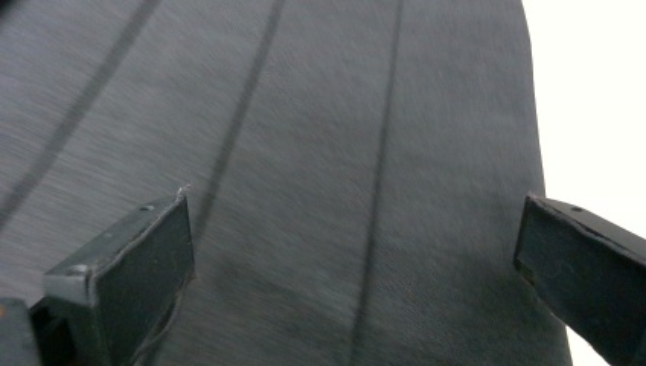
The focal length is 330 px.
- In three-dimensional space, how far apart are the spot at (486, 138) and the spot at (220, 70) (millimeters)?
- ~106mm
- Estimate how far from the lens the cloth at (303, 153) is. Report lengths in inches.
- ~4.6in
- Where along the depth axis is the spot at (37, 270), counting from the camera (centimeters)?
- ~9.4cm
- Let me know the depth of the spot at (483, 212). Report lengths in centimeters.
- ~10.3cm
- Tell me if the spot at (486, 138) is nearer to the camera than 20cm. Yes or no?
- yes
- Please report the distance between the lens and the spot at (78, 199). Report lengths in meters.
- ~0.106m
